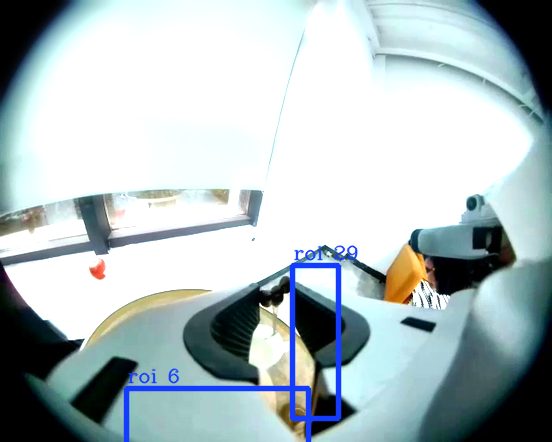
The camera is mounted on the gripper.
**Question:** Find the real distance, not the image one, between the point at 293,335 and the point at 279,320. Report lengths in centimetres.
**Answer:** 6

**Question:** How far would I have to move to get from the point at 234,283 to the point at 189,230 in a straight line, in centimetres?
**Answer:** 39

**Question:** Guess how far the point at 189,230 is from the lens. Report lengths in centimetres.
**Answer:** 65

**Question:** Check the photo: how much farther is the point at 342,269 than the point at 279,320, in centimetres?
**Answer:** 101

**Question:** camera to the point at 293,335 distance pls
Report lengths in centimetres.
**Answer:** 28

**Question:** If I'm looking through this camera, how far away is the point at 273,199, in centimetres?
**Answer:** 80

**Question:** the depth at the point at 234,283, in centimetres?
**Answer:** 66

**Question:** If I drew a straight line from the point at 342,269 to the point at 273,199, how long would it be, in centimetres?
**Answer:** 116

